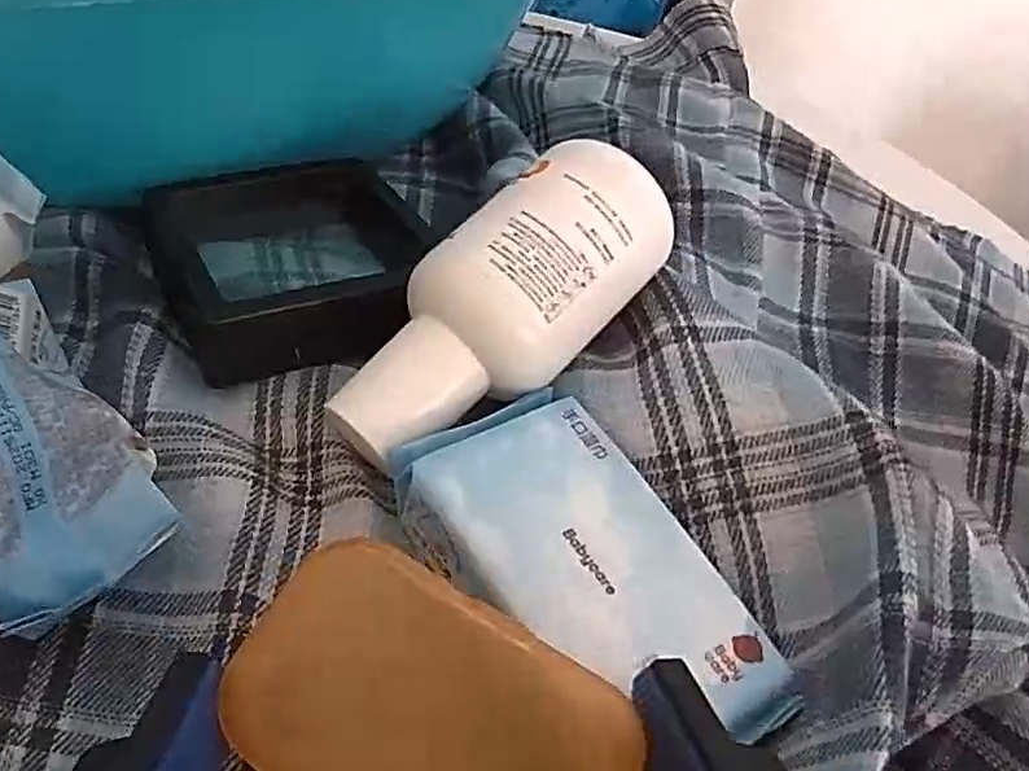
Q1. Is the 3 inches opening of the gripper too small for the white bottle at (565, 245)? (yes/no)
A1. no

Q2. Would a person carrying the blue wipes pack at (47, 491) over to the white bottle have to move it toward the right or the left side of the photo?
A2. right

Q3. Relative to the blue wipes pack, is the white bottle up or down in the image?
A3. up

